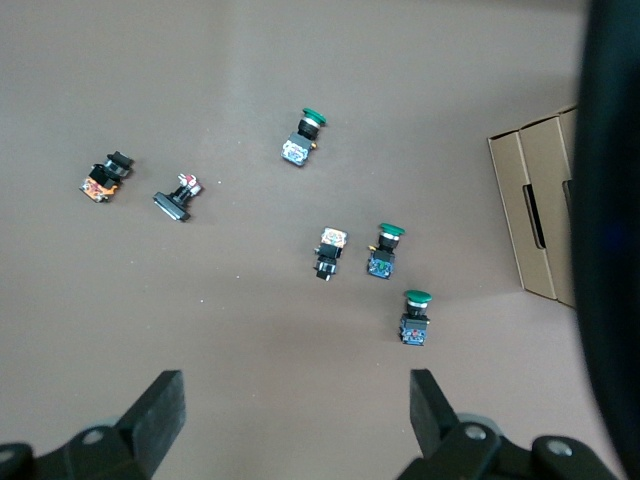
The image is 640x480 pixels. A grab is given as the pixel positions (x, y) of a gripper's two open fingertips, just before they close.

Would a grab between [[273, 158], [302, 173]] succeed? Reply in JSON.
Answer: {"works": false, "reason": "slips"}

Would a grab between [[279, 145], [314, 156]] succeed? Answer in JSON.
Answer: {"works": true}

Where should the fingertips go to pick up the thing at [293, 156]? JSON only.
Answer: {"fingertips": [[287, 129], [322, 148]]}

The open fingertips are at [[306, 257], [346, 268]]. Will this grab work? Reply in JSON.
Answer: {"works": true}

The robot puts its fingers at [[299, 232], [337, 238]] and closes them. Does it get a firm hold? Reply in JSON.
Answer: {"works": false, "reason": "finger_hits_object"}

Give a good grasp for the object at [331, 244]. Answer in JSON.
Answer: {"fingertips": [[311, 250], [347, 256]]}

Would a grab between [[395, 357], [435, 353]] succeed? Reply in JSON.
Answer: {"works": false, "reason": "misses"}

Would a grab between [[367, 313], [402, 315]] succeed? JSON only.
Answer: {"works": false, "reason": "finger_hits_object"}

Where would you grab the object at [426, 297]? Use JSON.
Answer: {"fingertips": [[395, 313], [432, 318]]}

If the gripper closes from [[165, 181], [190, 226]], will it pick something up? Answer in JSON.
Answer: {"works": true}

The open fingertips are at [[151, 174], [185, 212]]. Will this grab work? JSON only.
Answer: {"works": false, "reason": "finger_hits_object"}

